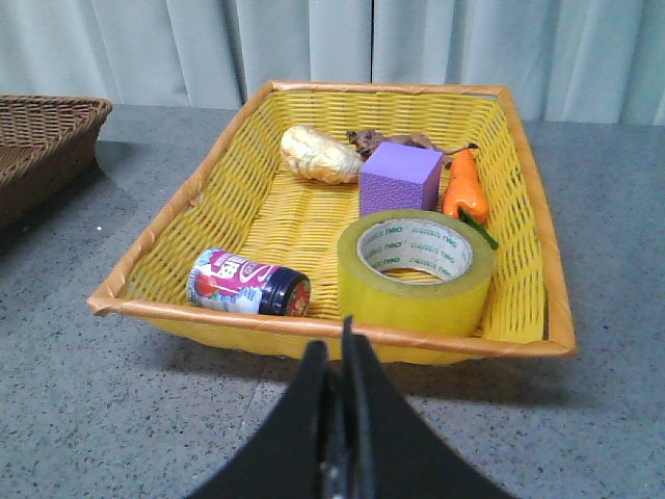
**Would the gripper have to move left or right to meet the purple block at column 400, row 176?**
From the hand's current position, the purple block at column 400, row 176 is to the right.

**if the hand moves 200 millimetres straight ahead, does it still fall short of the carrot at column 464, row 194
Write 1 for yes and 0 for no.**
1

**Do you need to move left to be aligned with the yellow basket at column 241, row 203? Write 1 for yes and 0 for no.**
1

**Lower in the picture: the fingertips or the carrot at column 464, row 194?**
In the picture, the fingertips appear lower than the carrot at column 464, row 194.

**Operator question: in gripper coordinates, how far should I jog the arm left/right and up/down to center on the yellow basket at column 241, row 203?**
Aligning the claw with the yellow basket at column 241, row 203 in the end effector's frame takes 91 millimetres left and 71 millimetres down.

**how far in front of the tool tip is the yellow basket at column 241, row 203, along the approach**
The along-axis distance from the fingertips to the yellow basket at column 241, row 203 works out to 376 millimetres.

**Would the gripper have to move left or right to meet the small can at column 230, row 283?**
The small can at column 230, row 283 lies to the gripper's left.

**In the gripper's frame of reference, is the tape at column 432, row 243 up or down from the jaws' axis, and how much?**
The TCP, moving up or down in the gripper frame to center on the tape at column 432, row 243, needs to go 76 millimetres down.

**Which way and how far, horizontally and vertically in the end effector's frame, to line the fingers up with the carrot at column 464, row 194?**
The alignment correction needed for the carrot at column 464, row 194 in gripper coordinates is 114 millimetres right and 52 millimetres down.

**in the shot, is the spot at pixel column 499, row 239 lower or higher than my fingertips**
The spot at pixel column 499, row 239 is higher in the shot.

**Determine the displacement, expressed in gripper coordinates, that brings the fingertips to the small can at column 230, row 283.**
The hand-frame displacement from the fingertips to the small can at column 230, row 283 is 73 millimetres left, 82 millimetres down and 220 millimetres forward.

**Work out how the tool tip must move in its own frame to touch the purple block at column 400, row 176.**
In the end effector's own frame, reaching the purple block at column 400, row 176 takes a move of 56 millimetres right, 35 millimetres down and 335 millimetres forward.

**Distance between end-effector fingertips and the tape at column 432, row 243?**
The gap between the jaw tips and the tape at column 432, row 243 is about 300 millimetres.

